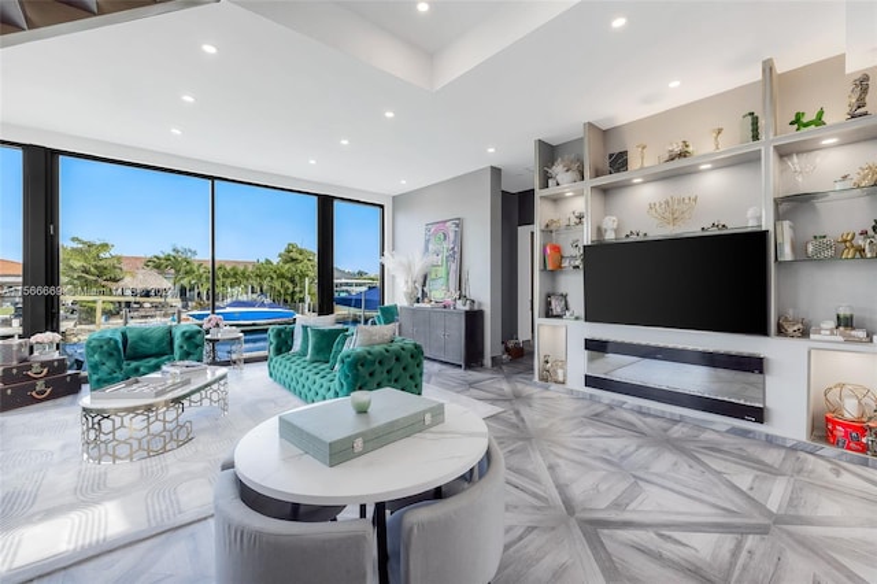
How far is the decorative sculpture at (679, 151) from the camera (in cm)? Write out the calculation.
Edge pixels: (662, 160), (693, 153)
Real size ≈ 30.6 cm
Apparent size = √((693 - 662)² + (160 - 153)²) = 32 px
Focal length ≈ 370 px
Depth = focal length · real size / apparent size = 370 · 30.6 / 32 = 353.8 cm
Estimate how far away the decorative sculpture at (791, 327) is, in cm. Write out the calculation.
Edge pixels: (777, 326), (805, 326)
Real size ≈ 23.0 cm
Apparent size = 805 - 777 = 28 px
Depth = focal length · real size / apparent size = 370 · 23.0 / 28 = 303.9 cm
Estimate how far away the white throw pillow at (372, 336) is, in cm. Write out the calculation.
Edge pixels: (353, 336), (396, 333)
Real size ≈ 39.3 cm
Apparent size = √((396 - 353)² + (336 - 333)²) = 43 px
Depth = focal length · real size / apparent size = 370 · 39.3 / 43 = 338.2 cm
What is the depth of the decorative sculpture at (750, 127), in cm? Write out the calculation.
Edge pixels: (749, 111), (751, 142)
Real size ≈ 26.4 cm
Apparent size = √((751 - 749)² + (142 - 111)²) = 31 px
Depth = focal length · real size / apparent size = 370 · 26.4 / 31 = 315.1 cm
